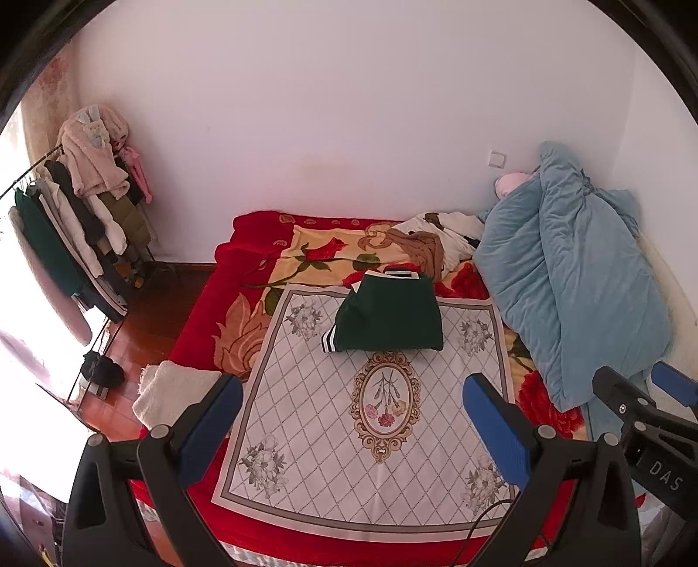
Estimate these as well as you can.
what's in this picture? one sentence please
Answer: a gripper camera looks over a bed with a red floral cover and a patterned mat holding a dark green piece of clothing, with a blue quilt on the right and a clothes rack on the left.
Who is nearer to the camera, the dark green garment at pixel 388,319 or the cream folded towel at pixel 170,393?
Answer: cream folded towel
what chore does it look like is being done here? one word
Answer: folding
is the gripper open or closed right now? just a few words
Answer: open, fingers wide apart
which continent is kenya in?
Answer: kenya is in africa.
